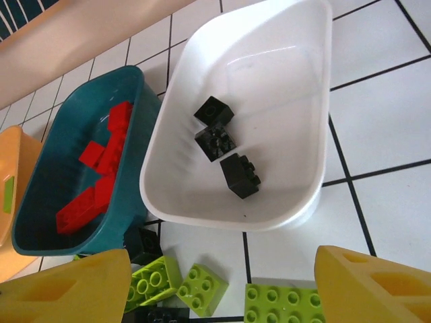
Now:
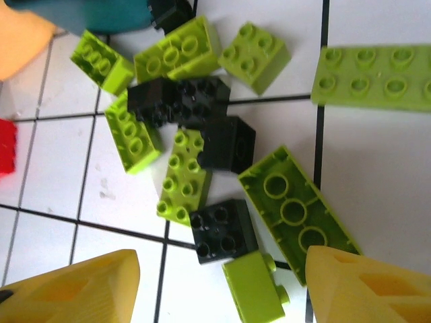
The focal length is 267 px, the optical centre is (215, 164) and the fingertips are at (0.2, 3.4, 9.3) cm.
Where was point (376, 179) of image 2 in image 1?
out of view
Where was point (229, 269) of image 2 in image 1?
out of view
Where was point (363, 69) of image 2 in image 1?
[273, 304]
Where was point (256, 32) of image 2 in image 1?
[200, 274]
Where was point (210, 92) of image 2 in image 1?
[173, 315]
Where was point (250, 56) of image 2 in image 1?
[197, 295]
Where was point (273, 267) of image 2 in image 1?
out of view
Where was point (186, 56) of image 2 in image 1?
[154, 287]
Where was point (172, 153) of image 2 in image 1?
out of view
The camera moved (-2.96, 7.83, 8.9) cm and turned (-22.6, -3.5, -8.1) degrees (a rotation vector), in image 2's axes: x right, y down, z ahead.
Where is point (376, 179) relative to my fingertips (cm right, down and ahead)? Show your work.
Match in image 1: out of view, so can't triangulate
Depth by eye ≈ 13.6 cm
Right of the camera = (x - centre x) · depth / focal length = (376 - 215) · 13.6 / 267 = 8.2 cm
Down from the camera = (y - centre y) · depth / focal length = (179 - 164) · 13.6 / 267 = 0.8 cm
From the fingertips = (right, down, depth) - fingertips = (8.2, 0.8, 13.6) - (0.2, 3.4, 9.3) = (8.0, -2.6, 4.3) cm
If I closed now, would that point be between the fingertips? no
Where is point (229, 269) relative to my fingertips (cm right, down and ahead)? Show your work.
Match in image 1: out of view, so can't triangulate
Depth by eye ≈ 14.0 cm
Right of the camera = (x - centre x) · depth / focal length = (229 - 215) · 14.0 / 267 = 0.7 cm
Down from the camera = (y - centre y) · depth / focal length = (269 - 164) · 14.0 / 267 = 5.5 cm
From the fingertips = (right, down, depth) - fingertips = (0.7, 5.5, 14.0) - (0.2, 3.4, 9.3) = (0.5, 2.1, 4.7) cm
If I closed now, would that point be between the fingertips? no
